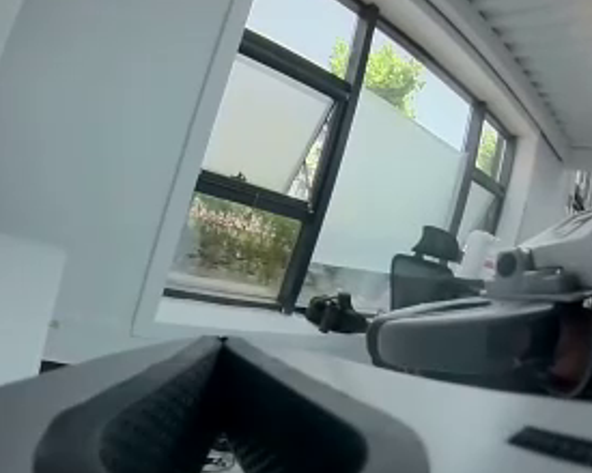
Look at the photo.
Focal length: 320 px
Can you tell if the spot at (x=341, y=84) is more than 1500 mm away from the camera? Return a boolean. true
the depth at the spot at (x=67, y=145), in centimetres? approx. 98.1 cm
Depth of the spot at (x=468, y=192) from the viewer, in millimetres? approx. 3037 mm
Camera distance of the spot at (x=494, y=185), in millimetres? approx. 3402 mm
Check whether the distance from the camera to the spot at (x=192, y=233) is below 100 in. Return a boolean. true
